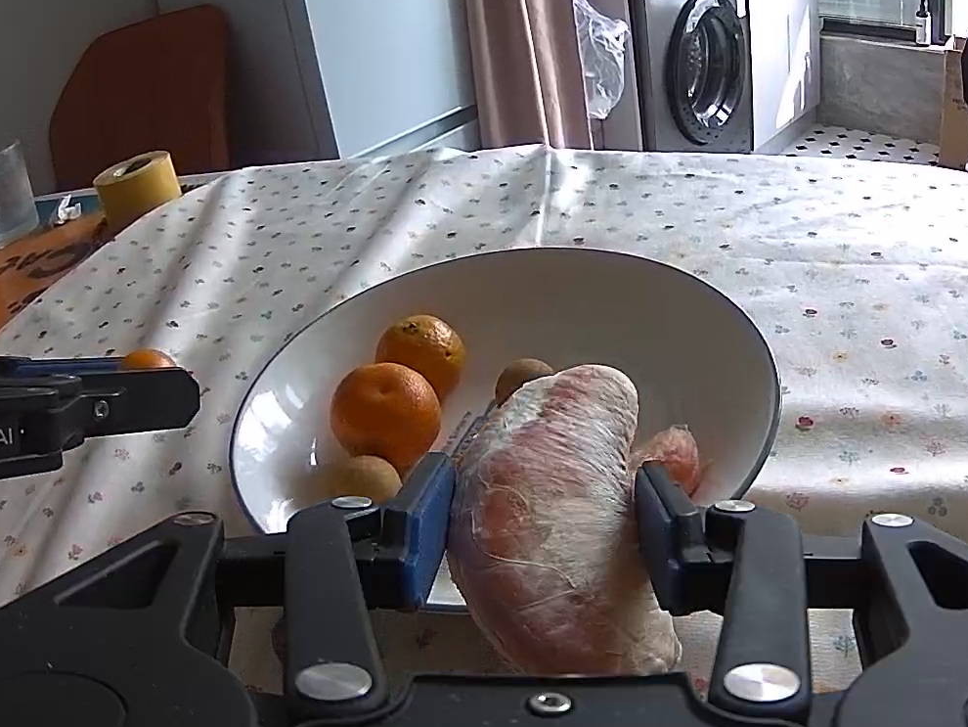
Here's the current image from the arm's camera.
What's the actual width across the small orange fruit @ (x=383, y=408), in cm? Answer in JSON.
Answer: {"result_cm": 4.4}
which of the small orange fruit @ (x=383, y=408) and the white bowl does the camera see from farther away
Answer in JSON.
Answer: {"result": "white bowl"}
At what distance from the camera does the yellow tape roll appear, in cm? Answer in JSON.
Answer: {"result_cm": 58.4}
